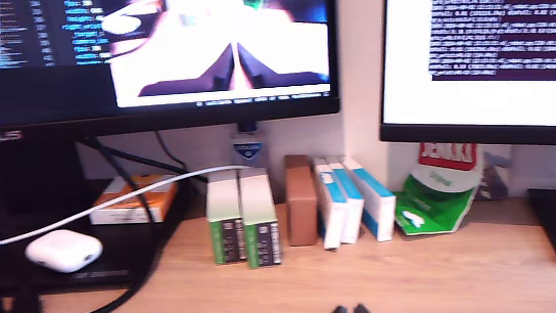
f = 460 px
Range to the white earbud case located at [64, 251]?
42.2 cm.
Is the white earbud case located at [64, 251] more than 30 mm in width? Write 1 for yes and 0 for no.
1
